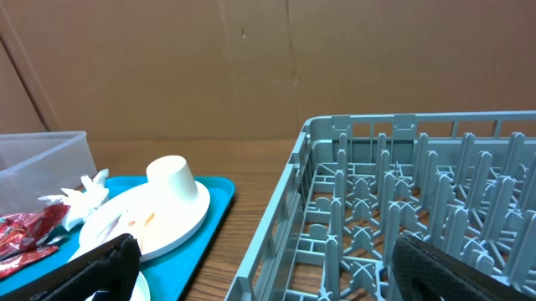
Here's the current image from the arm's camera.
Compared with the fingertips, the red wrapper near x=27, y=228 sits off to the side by 335 mm left.
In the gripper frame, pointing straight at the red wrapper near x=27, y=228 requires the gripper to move down.
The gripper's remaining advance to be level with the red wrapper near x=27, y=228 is 222 mm.
